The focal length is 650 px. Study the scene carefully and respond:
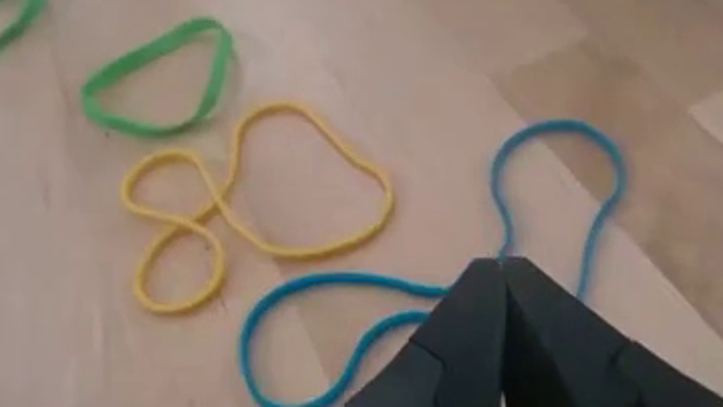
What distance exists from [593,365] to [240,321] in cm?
13.3

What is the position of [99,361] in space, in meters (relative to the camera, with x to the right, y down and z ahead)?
(-0.070, 0.043, 0.186)

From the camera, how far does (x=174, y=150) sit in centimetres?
23.1

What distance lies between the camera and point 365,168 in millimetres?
213

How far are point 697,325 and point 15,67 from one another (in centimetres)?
26.8

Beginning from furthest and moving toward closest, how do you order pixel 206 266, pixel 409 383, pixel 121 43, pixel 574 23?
pixel 121 43 → pixel 574 23 → pixel 206 266 → pixel 409 383

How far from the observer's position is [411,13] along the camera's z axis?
0.263 meters

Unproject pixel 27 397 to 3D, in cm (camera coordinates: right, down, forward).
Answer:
(-8.7, 5.1, 18.2)

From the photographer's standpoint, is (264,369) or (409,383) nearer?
(409,383)

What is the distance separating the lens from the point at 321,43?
259 millimetres

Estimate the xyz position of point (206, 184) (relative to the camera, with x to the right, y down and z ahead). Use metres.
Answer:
(-0.050, -0.006, 0.221)

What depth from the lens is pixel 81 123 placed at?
0.817 feet

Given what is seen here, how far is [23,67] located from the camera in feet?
0.908

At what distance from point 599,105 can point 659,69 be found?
0.030 m

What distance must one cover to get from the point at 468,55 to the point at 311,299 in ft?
0.371

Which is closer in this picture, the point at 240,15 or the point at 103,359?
the point at 103,359

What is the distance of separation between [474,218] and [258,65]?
111mm

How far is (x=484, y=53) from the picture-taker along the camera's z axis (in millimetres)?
241

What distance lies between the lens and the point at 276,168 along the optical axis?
22.0 cm

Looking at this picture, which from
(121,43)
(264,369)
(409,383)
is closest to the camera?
(409,383)

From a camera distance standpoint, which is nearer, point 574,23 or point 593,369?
point 593,369

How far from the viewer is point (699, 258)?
0.173 metres

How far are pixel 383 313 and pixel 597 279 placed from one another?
0.060 metres
